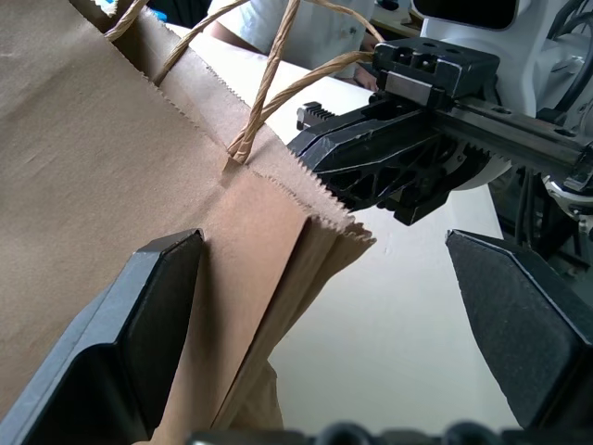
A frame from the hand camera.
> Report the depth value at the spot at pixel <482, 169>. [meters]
0.150 meters
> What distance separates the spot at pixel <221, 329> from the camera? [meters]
0.086 meters
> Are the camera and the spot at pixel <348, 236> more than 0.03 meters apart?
yes
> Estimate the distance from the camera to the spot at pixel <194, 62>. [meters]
0.114 meters
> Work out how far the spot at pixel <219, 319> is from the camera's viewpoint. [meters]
0.087 meters
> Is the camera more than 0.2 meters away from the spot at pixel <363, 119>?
no
